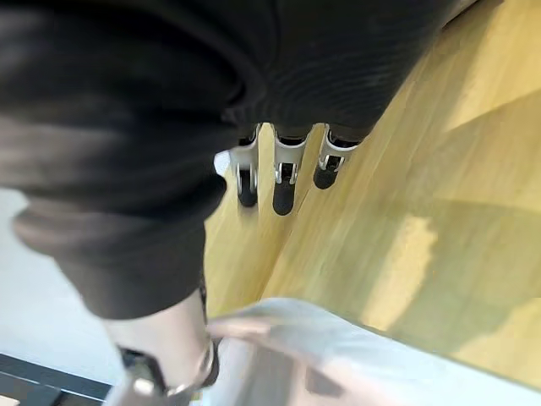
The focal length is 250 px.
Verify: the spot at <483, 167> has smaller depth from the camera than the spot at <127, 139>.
No.

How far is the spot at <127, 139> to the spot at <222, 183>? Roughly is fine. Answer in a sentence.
The distance separating the spot at <127, 139> and the spot at <222, 183> is roughly 26 millimeters.

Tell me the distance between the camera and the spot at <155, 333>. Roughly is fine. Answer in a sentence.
The picture puts the spot at <155, 333> at a depth of 64 millimeters.

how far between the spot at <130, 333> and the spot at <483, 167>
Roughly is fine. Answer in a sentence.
Taking depth into account, the spot at <130, 333> and the spot at <483, 167> are 109 millimeters apart.

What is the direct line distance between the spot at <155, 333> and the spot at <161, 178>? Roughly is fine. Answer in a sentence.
Taking depth into account, the spot at <155, 333> and the spot at <161, 178> are 41 millimeters apart.

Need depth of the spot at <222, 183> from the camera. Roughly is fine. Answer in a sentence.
In this image, the depth of the spot at <222, 183> is roughly 64 millimeters.

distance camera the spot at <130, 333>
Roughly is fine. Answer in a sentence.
In this image, the depth of the spot at <130, 333> is roughly 61 millimeters.

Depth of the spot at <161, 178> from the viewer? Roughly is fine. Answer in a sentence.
The distance from the camera to the spot at <161, 178> comes out to 48 millimeters.

